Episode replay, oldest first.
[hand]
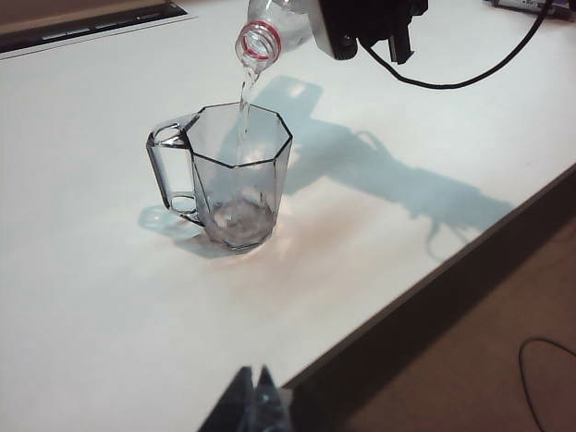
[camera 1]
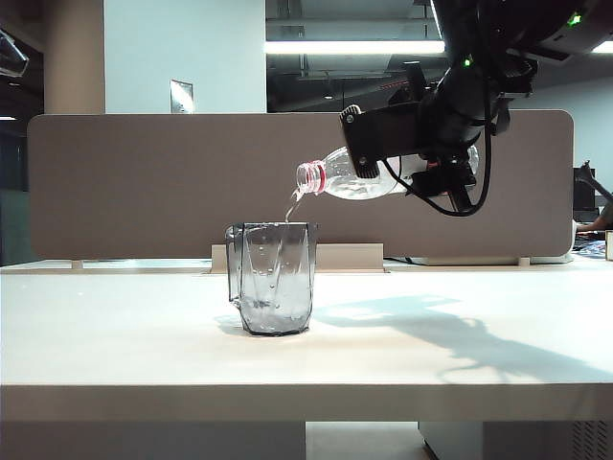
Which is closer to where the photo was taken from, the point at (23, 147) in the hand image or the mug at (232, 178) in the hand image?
I'd say the mug at (232, 178) in the hand image.

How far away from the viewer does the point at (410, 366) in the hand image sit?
The camera is 43.3 in from the point at (410, 366) in the hand image.

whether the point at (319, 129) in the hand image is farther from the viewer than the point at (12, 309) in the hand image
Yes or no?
yes

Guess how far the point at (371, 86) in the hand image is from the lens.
It's 22.7 in away.

